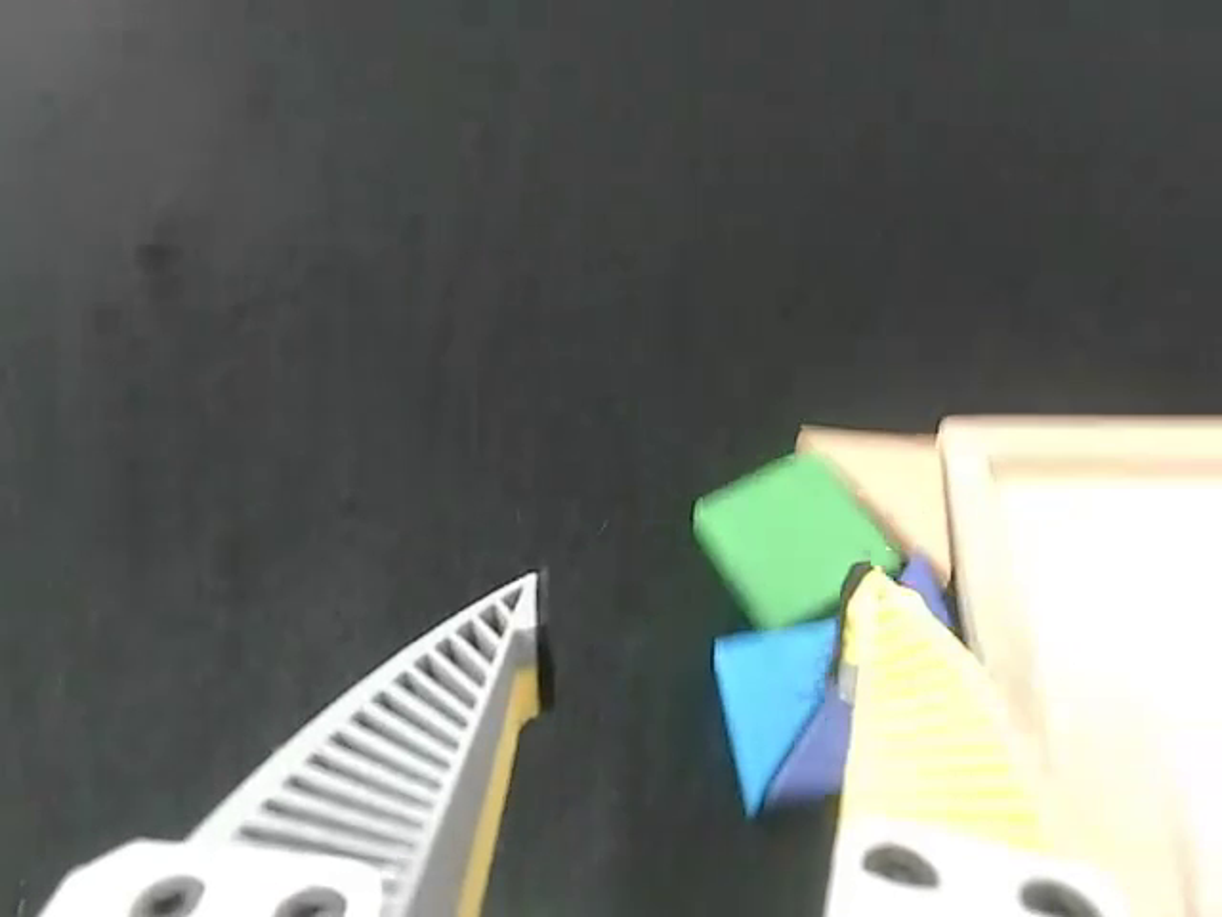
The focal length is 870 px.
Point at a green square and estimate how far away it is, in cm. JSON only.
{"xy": [783, 533], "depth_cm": 20.5}
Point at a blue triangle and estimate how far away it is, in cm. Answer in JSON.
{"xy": [770, 673], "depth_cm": 18.8}
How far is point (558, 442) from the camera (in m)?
0.23
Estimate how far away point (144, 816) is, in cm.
19.1
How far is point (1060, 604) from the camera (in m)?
0.20
